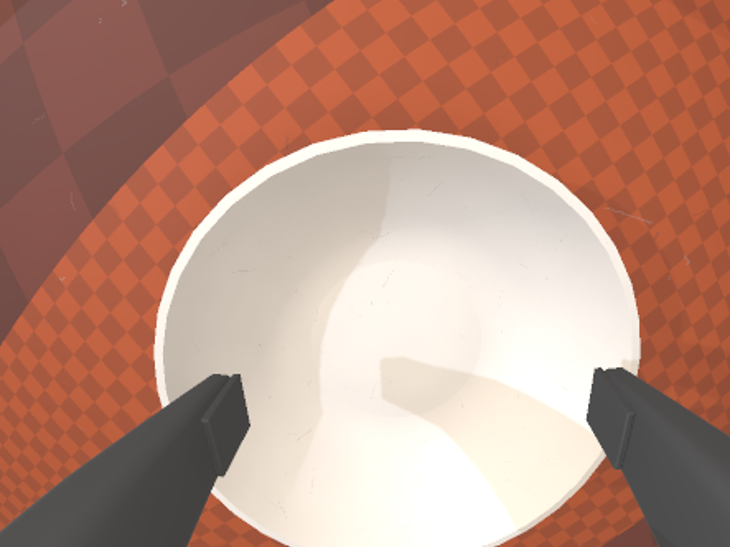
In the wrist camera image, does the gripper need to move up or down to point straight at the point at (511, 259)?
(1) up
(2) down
1
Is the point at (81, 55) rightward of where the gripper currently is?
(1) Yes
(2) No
2
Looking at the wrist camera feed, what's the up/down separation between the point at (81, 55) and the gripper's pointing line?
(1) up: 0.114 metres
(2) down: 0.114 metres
1
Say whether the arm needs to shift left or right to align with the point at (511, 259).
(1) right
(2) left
1
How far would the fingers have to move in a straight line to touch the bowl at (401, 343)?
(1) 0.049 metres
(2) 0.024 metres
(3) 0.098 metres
1
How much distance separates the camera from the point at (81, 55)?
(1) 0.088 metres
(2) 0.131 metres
2
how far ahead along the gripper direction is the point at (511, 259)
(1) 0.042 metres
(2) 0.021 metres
1
